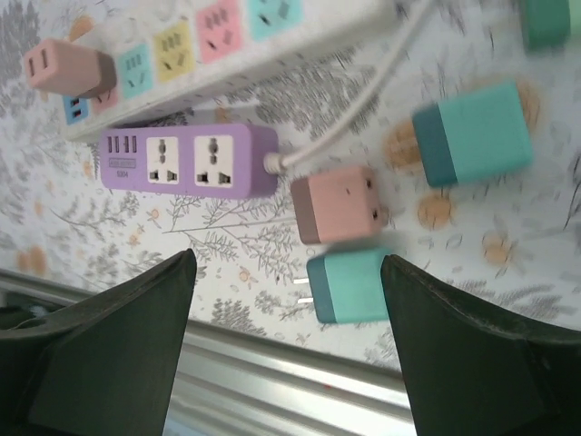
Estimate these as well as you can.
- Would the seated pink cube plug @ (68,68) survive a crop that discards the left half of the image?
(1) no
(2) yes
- (1)
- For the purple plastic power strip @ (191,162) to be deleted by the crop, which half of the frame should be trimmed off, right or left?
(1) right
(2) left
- (2)
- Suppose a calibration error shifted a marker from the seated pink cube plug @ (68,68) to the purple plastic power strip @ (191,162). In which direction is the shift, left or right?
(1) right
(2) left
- (1)
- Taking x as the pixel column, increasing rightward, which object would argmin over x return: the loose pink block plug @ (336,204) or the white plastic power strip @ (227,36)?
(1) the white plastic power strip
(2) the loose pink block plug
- (1)
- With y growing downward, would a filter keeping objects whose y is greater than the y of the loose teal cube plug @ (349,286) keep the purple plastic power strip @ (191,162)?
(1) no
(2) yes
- (1)
